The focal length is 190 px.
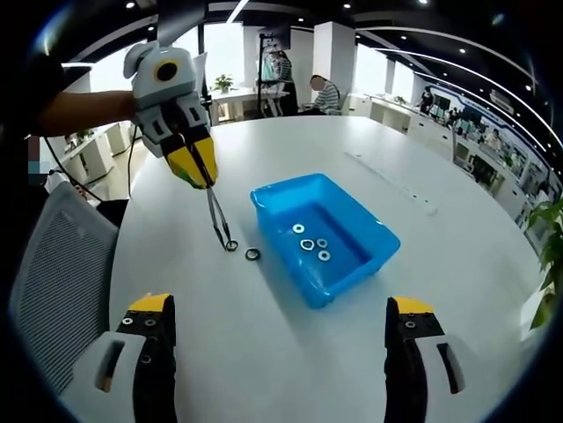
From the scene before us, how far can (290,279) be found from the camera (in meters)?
0.207

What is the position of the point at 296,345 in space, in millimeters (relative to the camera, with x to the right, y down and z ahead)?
(14, 127, 149)

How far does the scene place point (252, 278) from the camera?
0.207 m

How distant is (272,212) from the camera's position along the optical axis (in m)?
0.277

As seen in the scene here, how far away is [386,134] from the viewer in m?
0.720

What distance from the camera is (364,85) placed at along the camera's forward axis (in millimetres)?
3616

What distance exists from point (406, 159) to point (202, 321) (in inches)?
26.55

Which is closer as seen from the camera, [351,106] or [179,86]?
[179,86]

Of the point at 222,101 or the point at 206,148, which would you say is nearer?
the point at 206,148

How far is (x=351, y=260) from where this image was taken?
22.5 centimetres

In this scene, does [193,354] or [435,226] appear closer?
[193,354]

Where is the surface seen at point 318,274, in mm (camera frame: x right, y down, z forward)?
(42, 70, 210)

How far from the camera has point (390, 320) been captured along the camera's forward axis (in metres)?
0.084

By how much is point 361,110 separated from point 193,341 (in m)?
3.492

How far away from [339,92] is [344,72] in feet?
7.683

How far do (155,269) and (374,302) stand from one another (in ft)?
0.926

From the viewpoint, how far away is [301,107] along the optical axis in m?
2.290
